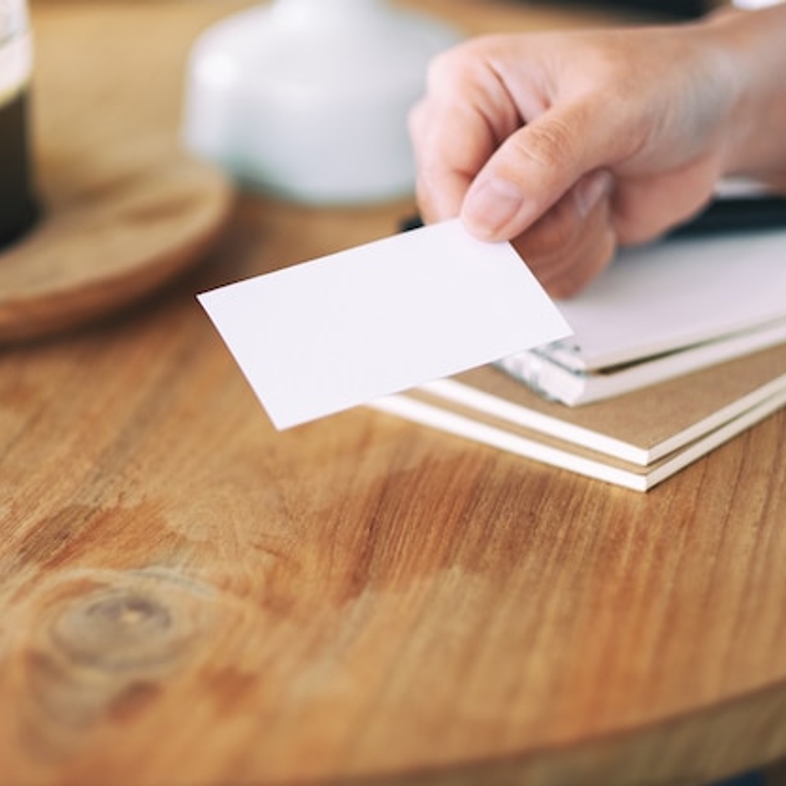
How much distance separates the camera from the white paper page at (379, 319)? I need it in cm. A rough figure will do. Format: JSON -> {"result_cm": 56}
What is the real-world size of the white paper page at (379, 319) at its longest? I need it in cm. A rough figure will do. Format: JSON -> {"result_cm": 9}
